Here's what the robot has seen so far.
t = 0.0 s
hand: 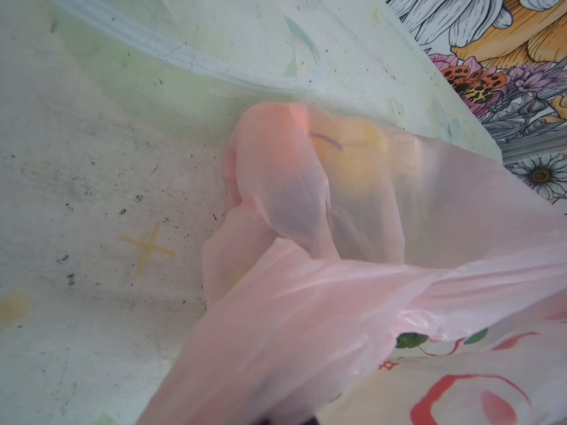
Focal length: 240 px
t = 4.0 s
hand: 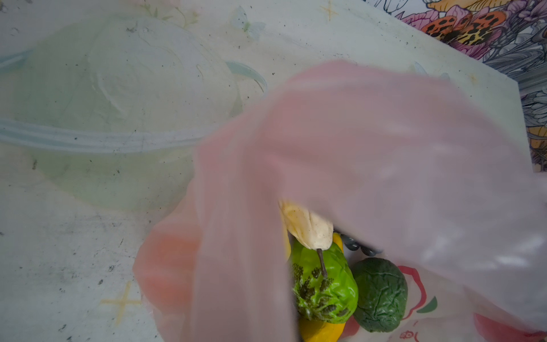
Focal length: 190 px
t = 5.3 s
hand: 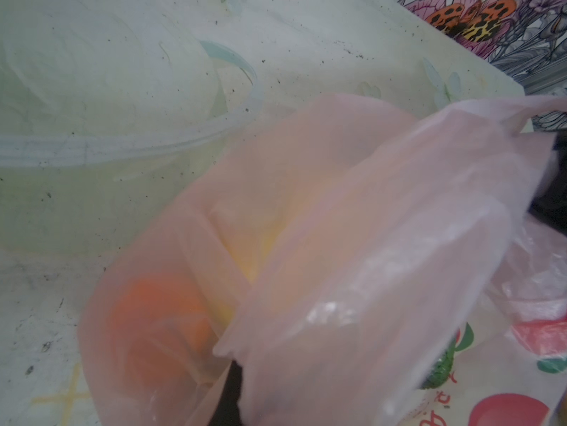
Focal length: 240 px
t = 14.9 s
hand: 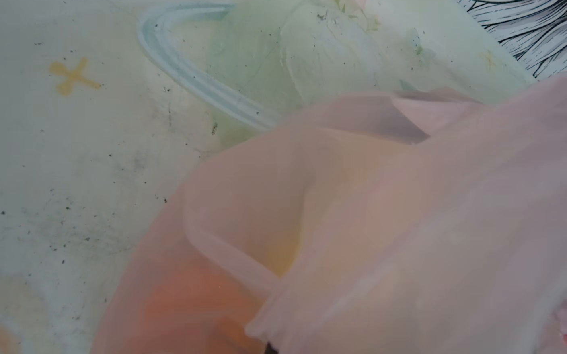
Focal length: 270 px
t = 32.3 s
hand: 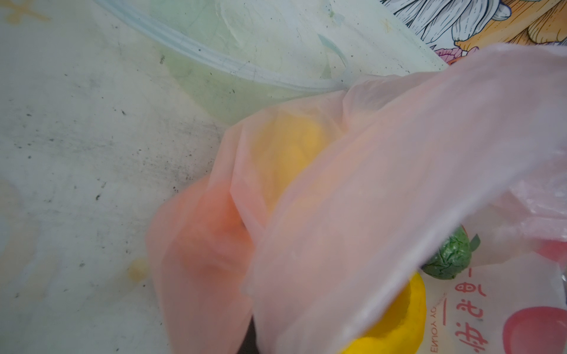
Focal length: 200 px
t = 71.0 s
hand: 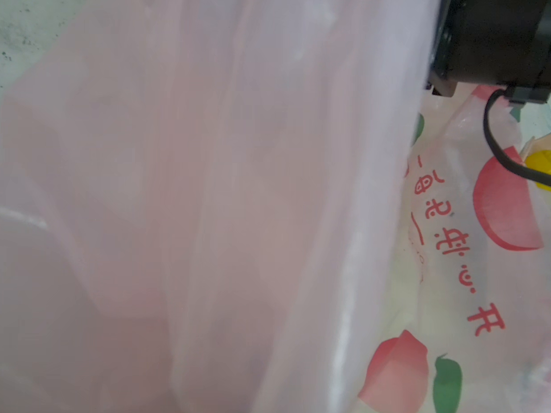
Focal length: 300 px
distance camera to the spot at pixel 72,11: 145mm
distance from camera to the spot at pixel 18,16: 134mm
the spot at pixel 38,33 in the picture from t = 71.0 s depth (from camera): 137mm
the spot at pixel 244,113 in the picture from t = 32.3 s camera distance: 178mm
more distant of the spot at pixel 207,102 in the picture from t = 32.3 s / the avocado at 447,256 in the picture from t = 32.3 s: The avocado at 447,256 in the picture from t = 32.3 s
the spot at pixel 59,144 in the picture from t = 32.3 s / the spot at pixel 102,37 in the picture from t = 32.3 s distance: 78mm
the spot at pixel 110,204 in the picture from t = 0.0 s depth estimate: 135mm
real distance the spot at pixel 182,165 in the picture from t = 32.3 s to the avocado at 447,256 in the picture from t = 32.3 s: 265mm
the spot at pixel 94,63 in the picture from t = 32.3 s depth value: 134mm
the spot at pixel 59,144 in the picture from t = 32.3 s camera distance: 116mm
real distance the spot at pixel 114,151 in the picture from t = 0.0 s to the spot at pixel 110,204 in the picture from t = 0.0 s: 31mm
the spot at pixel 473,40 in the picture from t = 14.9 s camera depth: 354mm
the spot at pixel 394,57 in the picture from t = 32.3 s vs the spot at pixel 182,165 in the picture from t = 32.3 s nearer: The spot at pixel 182,165 in the picture from t = 32.3 s
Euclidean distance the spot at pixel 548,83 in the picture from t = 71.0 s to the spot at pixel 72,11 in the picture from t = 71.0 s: 226mm
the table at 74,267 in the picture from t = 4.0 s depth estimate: 159mm
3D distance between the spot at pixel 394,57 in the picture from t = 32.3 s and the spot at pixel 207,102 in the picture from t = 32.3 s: 353mm
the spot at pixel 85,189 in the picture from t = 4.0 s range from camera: 170mm
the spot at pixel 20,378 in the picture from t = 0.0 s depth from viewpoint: 107mm
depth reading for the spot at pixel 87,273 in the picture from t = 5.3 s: 132mm
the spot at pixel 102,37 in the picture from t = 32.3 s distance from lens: 141mm
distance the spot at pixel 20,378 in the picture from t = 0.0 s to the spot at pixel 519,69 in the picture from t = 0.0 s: 765mm
